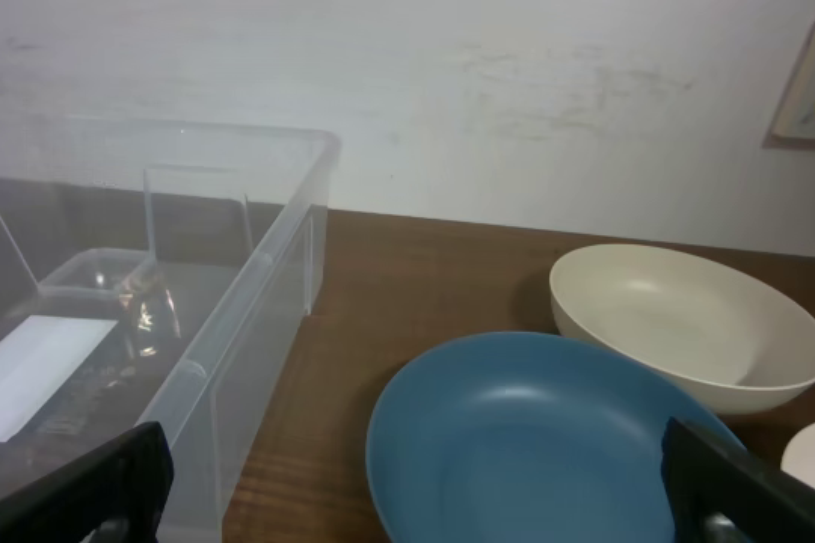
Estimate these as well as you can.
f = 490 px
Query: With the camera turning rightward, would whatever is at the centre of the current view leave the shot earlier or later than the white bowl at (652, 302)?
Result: Earlier.
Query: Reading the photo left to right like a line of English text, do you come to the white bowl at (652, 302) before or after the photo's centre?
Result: After.
